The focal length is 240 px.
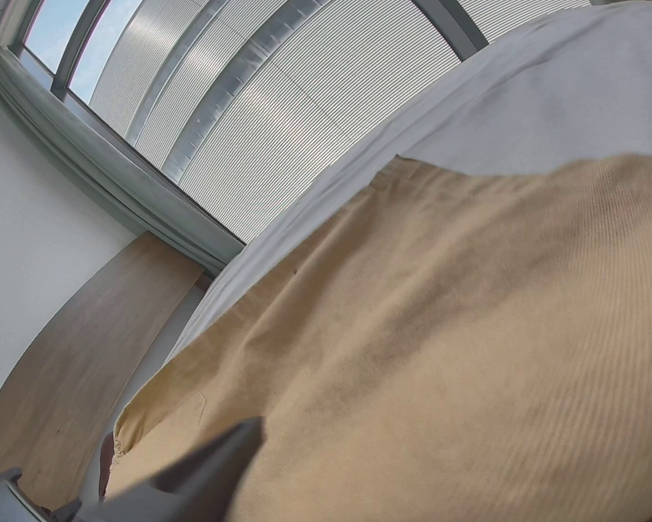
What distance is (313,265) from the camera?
17.1 centimetres

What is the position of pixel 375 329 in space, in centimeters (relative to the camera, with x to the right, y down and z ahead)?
(2.3, 3.1, 10.8)

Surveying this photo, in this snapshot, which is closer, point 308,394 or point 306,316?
point 308,394

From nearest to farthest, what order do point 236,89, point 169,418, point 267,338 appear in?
point 267,338, point 169,418, point 236,89

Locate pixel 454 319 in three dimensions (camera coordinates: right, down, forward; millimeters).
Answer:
(53, 23, 91)

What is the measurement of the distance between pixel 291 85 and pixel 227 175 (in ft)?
1.66

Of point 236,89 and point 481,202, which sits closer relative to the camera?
point 481,202

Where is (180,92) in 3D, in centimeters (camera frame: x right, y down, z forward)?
(-69.2, -81.5, 95.7)

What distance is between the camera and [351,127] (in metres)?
0.99

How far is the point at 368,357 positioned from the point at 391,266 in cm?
5.5

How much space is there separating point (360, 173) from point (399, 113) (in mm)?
423

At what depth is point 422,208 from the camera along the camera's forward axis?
0.486 ft

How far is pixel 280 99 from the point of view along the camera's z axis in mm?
980

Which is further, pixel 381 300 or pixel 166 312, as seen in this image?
pixel 166 312

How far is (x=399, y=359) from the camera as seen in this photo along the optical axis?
100 millimetres

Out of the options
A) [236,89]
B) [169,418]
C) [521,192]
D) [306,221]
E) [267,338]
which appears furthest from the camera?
[236,89]

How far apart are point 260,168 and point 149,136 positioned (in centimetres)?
68.1

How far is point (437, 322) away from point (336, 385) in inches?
2.12

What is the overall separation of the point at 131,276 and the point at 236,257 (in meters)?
0.51

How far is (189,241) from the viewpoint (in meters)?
1.16

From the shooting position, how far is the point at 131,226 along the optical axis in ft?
3.69

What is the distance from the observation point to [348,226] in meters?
0.18

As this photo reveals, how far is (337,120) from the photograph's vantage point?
98.4 centimetres
